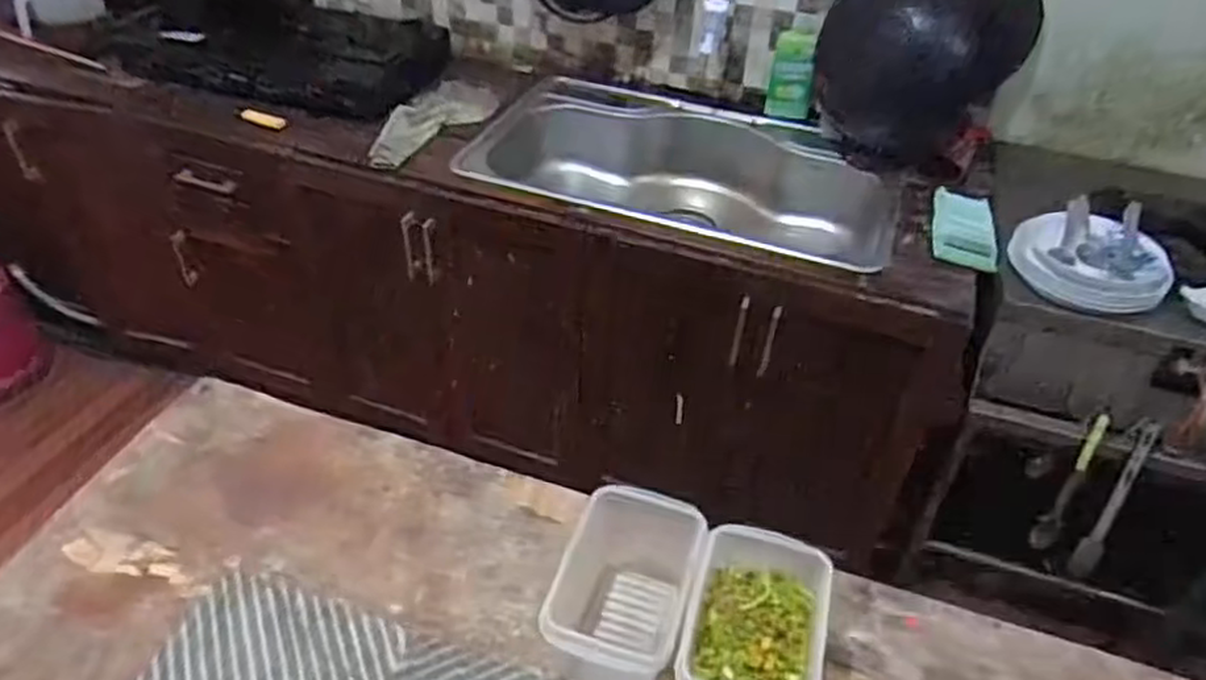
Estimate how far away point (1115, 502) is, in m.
1.212
